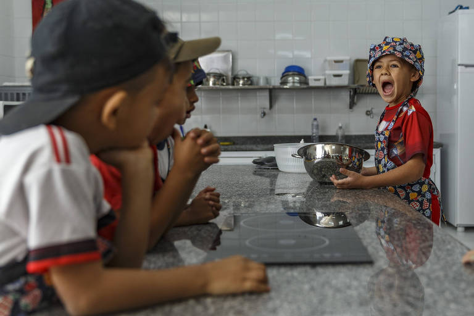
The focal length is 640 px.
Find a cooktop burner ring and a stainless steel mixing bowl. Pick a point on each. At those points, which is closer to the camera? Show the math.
Cooktop burner ring: at (287, 242), depth ≈ 149.4 cm
Stainless steel mixing bowl: at (331, 159), depth ≈ 221.9 cm
Compare the depths: 149.4 < 221.9
Closer to the camera: cooktop burner ring
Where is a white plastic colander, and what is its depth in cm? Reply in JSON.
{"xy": [287, 158], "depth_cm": 266.7}
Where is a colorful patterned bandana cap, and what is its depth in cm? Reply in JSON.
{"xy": [399, 52], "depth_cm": 253.0}
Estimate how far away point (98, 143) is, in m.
1.249
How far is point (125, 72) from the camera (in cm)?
120.2
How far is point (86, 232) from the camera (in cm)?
114.4
